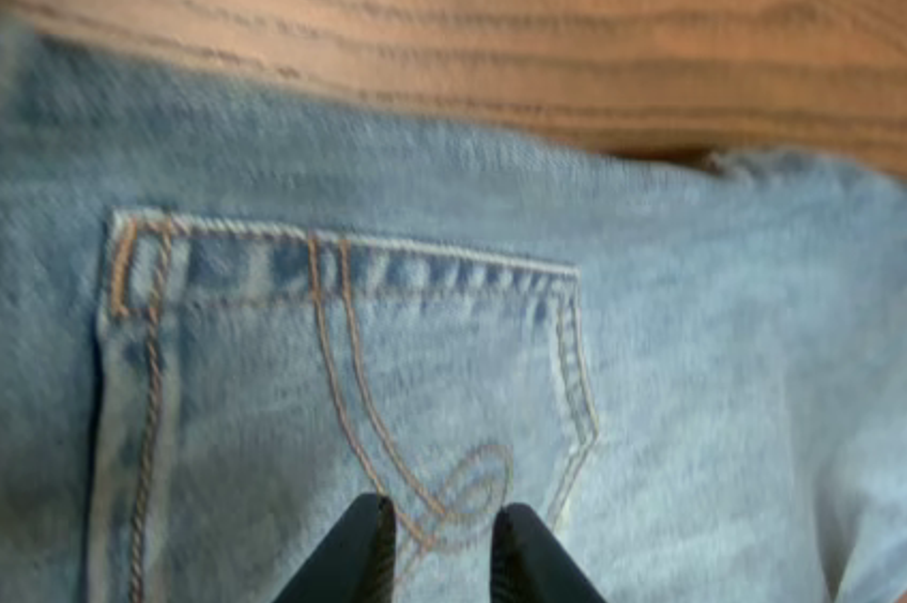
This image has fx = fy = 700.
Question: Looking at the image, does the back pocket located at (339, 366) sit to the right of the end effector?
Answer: No

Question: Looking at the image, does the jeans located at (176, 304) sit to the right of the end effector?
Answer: No

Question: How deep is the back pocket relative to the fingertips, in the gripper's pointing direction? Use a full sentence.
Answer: For the fingertips to be even with the back pocket, the arm must advance 7.0 centimetres.

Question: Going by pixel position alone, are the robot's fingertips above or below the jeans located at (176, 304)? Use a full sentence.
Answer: In the camera image, the robot's fingertips are below the jeans located at (176, 304).

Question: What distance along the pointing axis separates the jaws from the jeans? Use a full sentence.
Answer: Depth-wise, along the approach, the jeans lie in front of the fingers by 5.7 centimetres.

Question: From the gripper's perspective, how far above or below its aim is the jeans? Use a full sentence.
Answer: Looking through the wrist camera, the vertical separation between the gripper's forward line and the jeans is 0.5 centimetres up.

